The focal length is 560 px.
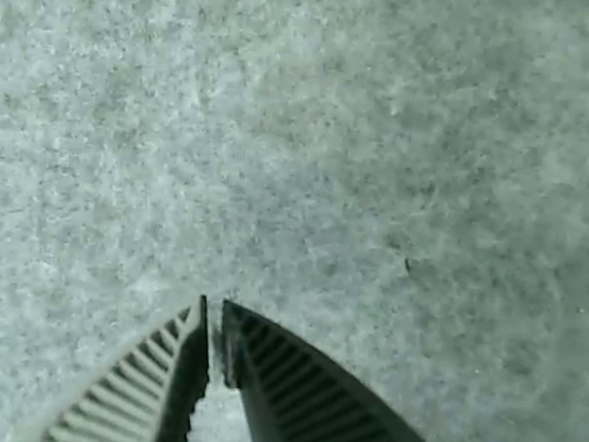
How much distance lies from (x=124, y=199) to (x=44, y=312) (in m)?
0.040

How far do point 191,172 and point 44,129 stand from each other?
0.143 ft

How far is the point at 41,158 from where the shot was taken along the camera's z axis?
6.20 inches

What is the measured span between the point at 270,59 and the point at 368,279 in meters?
0.067

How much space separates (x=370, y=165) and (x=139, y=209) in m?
0.066

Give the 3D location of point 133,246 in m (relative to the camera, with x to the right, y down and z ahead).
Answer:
(-0.046, 0.007, 0.158)

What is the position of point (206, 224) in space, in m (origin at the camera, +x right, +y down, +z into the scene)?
(-0.025, 0.001, 0.158)

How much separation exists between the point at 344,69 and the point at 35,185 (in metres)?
0.093

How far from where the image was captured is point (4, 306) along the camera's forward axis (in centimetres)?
15.9

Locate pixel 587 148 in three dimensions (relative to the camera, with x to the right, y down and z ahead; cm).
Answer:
(7.8, -1.9, 15.6)

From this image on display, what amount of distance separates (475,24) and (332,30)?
0.126ft

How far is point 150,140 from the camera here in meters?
0.157

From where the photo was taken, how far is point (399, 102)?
0.155 meters

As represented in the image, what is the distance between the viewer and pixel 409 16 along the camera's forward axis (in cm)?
15.5

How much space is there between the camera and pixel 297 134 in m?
0.156

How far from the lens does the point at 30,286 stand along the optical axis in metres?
0.159

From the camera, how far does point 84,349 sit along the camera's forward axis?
15.9 centimetres

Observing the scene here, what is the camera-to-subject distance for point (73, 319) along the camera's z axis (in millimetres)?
159
